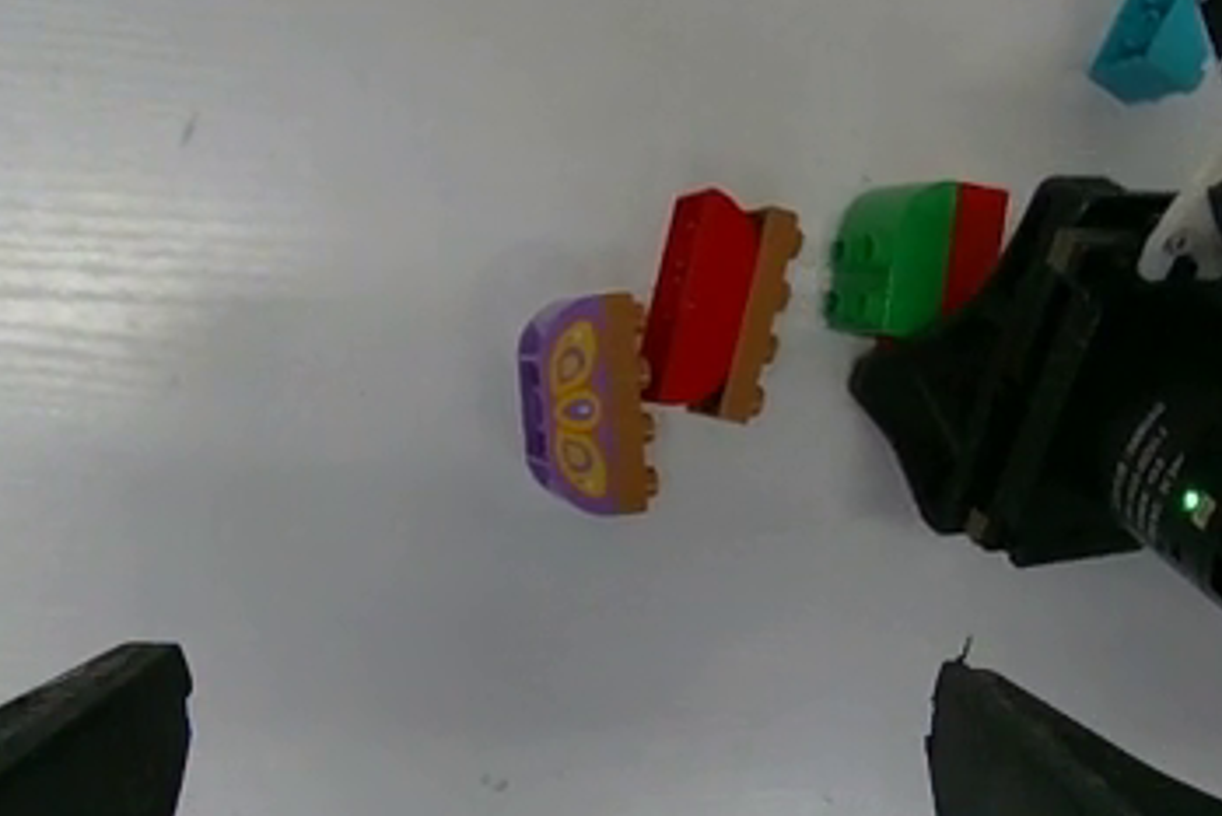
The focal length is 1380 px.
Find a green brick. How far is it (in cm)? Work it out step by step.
Position in the image: (898, 229)
Opposite edges: (880, 333), (899, 187)
Size in pixels = √((899 − 880)² + (333 − 187)²) = 147 px
Physical size ≈ 4.3 cm
Depth = focal length × physical size / size in pixels = 1380 × 4.3 / 147 = 40.4 cm
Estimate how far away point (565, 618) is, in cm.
43.1
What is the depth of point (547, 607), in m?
0.43
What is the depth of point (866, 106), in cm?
43.4
